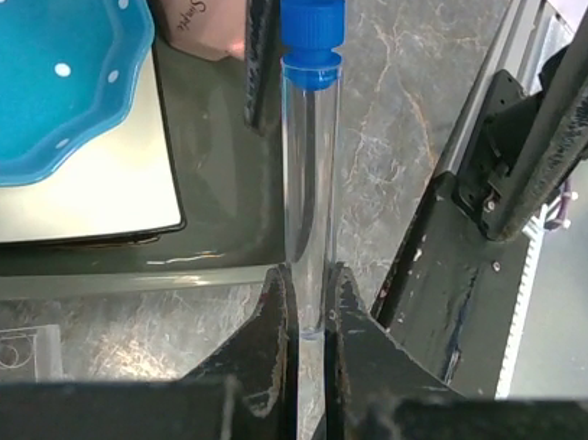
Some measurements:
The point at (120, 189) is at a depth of 11 inches.
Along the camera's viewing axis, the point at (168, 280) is 10 inches out.
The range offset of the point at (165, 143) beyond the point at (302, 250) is 7 inches.
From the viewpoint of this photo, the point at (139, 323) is 12 inches away.
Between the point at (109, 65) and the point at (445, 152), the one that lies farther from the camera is the point at (445, 152).
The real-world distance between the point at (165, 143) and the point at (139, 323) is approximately 4 inches.
